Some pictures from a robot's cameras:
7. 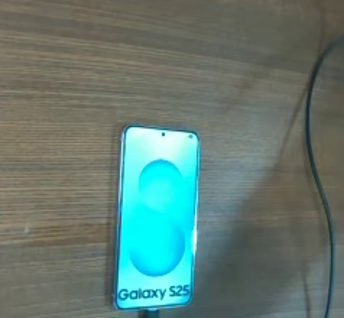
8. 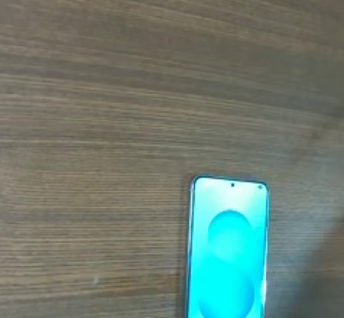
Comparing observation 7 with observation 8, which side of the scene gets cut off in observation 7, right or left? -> left
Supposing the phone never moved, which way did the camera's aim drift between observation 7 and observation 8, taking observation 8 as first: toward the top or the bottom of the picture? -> the bottom
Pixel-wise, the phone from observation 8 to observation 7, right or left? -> left
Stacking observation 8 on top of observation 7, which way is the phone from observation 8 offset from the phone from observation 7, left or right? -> right
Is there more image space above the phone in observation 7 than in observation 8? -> no
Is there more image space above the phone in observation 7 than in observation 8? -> no
